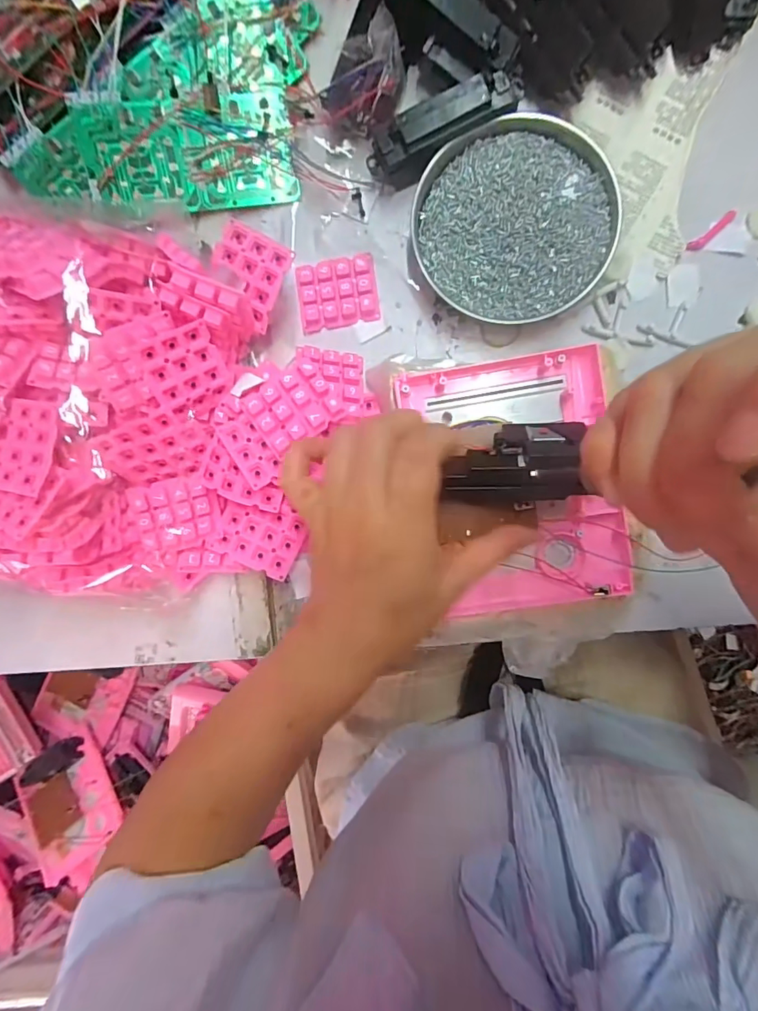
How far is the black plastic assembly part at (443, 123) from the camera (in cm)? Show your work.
Endpoints: (371, 175), (509, 77)
Actual size: about 11.5 cm
Size in pixels = sqrt((509 - 371)^2 + (175 - 77)^2) = 169 px
Focal length: about 460 px
Depth = focal length * actual size / size in pixels = 460 * 11.5 / 169 = 31.3 cm
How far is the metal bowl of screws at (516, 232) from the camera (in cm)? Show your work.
Endpoints: (516, 112), (516, 327)
Actual size: about 15.1 cm
Size in pixels = 327 - 112 = 215 px
Depth = focal length * actual size / size in pixels = 460 * 15.1 / 215 = 32.3 cm
